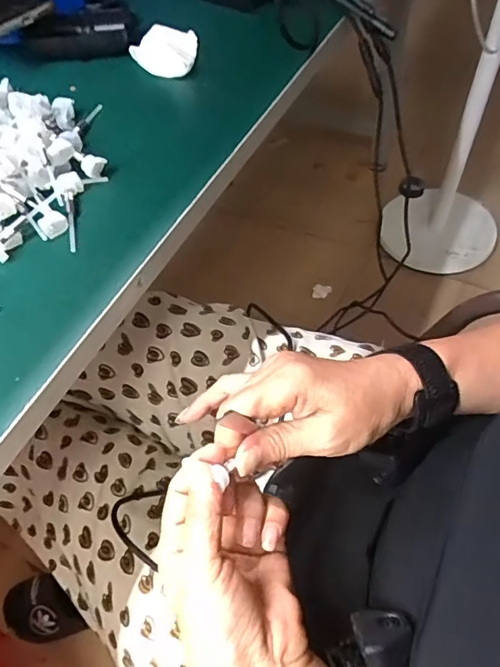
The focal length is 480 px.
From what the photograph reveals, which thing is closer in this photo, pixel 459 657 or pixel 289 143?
pixel 459 657

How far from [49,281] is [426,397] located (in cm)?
26.6

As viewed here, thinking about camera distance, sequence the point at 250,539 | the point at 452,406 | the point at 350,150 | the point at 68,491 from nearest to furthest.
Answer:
the point at 250,539 → the point at 452,406 → the point at 68,491 → the point at 350,150

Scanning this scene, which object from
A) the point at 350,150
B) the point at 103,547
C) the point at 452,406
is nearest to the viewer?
the point at 452,406

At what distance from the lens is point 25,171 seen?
1.216 ft

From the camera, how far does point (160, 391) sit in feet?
1.587

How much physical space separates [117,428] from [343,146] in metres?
1.034

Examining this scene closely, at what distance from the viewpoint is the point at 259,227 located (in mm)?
1340

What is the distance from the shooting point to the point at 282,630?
248mm

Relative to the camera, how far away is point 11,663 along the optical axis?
812mm

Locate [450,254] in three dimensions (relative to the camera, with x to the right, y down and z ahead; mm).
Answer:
(475, -186, 1142)

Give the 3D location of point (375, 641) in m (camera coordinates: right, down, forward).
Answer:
(0.065, 0.161, 0.249)

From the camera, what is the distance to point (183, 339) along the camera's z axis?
0.484m

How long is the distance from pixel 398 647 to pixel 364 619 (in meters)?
0.024

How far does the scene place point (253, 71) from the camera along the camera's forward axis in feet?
1.442

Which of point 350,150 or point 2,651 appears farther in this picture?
point 350,150

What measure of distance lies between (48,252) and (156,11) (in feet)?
1.107

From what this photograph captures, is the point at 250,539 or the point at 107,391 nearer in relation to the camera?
the point at 250,539

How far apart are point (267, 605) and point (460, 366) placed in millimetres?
190

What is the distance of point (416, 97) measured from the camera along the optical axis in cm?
124.0

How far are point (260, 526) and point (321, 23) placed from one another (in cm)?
46.9

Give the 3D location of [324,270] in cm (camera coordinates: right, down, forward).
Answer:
(17.7, -14.8, 113.8)

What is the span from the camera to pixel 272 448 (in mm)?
281
